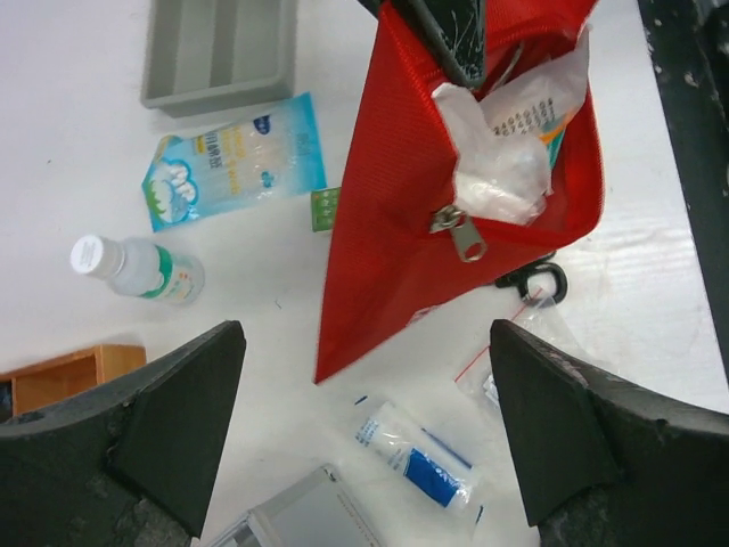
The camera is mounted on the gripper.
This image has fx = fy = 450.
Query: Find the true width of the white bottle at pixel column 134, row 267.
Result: Around 1.7 inches.
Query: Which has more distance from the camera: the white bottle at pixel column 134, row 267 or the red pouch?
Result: The white bottle.
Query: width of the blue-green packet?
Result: Around 2.8 inches.
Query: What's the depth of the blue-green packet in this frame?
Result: Around 15.2 inches.
